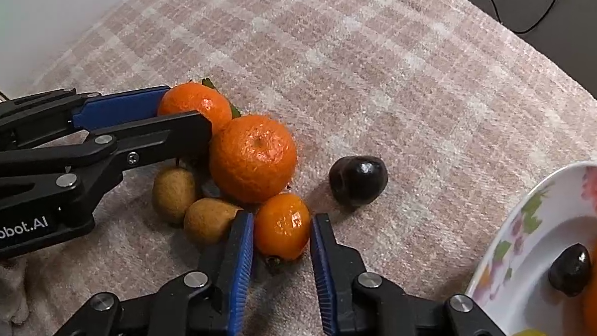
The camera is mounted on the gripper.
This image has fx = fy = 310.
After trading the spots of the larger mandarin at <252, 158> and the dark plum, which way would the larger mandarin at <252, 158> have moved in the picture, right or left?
right
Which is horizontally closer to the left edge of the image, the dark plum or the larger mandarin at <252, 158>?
the larger mandarin
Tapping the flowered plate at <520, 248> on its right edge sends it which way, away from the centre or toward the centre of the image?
toward the centre
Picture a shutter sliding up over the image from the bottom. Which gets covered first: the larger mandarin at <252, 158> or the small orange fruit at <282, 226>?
the small orange fruit
